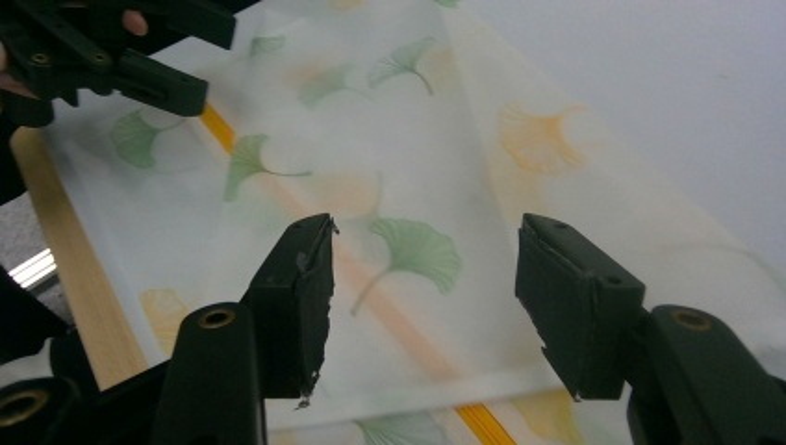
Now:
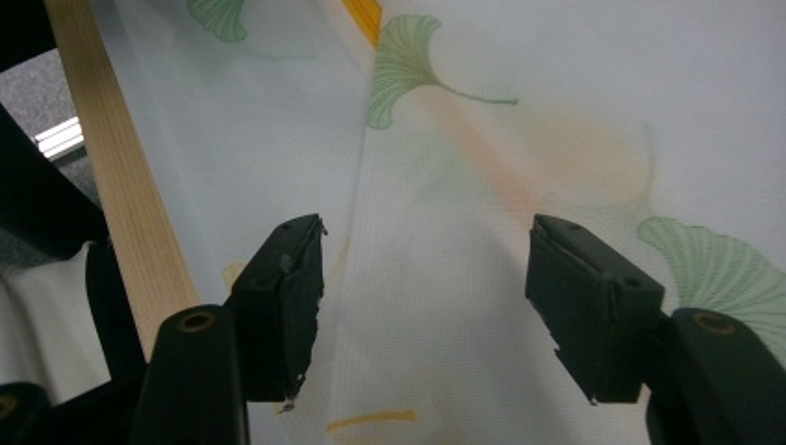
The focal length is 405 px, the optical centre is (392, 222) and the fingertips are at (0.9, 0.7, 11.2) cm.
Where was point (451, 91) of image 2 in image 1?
[272, 174]
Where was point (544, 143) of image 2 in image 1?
[324, 192]
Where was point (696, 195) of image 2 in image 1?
[401, 203]
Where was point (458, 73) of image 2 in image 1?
[278, 162]
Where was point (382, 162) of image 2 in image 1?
[233, 220]
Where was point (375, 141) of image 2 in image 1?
[228, 209]
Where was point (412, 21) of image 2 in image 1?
[251, 138]
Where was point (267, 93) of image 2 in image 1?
[167, 194]
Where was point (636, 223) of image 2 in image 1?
[370, 224]
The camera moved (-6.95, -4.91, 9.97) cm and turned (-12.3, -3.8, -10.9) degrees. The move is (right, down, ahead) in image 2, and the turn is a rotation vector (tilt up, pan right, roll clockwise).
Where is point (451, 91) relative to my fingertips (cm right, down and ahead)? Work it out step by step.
Match in image 1: (272, 174)
Lens distortion: small
Corrected for the turn = (272, 174) rotated by (12.3, 3.8, 10.9) degrees = (315, 64)
Disparity in x = 315 - 451 = -136 px
Pixels from centre = 315 - 392 = -77 px
Depth = (focal length * move right - pixels from centre * move ahead) / disparity = (405 * (-6.95) - (-77) * 9.97) / (-136) = (-2814.75 - (-767.69)) / (-136) = -2047.06 / (-136) = 15.1 cm
Right of the camera = (x - centre x) * depth / focal length = (451 - 392) * 15.1 / 405 = 2.2 cm
Down from the camera = (y - centre y) * depth / focal length = (91 - 222) * 15.1 / 405 = -4.9 cm
From the fingertips = (right, down, depth) - fingertips = (2.2, -4.9, 15.1) - (0.9, 0.7, 11.2) = (1.3, -5.6, 3.9) cm
Would closing now pinch that exact spot? no
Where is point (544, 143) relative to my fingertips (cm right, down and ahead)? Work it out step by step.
Match in image 1: (324, 192)
Lens distortion: small
Corrected for the turn = (324, 192) rotated by (12.3, 3.8, 10.9) degrees = (365, 92)
Disparity in x = 365 - 544 = -179 px
Pixels from centre = 365 - 392 = -27 px
Depth = (focal length * move right - pixels from centre * move ahead) / disparity = (405 * (-6.95) - (-27) * 9.97) / (-179) = (-2814.75 - (-269.19)) / (-179) = -2545.56 / (-179) = 14.2 cm
Right of the camera = (x - centre x) * depth / focal length = (544 - 392) * 14.2 / 405 = 5.3 cm
Down from the camera = (y - centre y) * depth / focal length = (143 - 222) * 14.2 / 405 = -2.8 cm
From the fingertips = (right, down, depth) - fingertips = (5.3, -2.8, 14.2) - (0.9, 0.7, 11.2) = (4.4, -3.5, 3.0) cm
Would closing now pinch that exact spot? no
